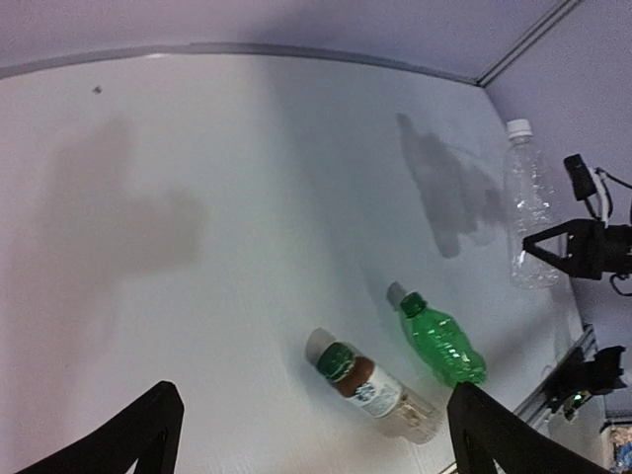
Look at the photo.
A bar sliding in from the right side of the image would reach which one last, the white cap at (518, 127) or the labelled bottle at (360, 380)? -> the labelled bottle
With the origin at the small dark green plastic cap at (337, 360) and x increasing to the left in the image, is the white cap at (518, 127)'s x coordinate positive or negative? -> negative
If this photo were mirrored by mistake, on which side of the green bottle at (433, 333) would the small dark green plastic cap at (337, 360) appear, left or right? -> right
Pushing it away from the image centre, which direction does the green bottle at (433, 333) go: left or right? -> right
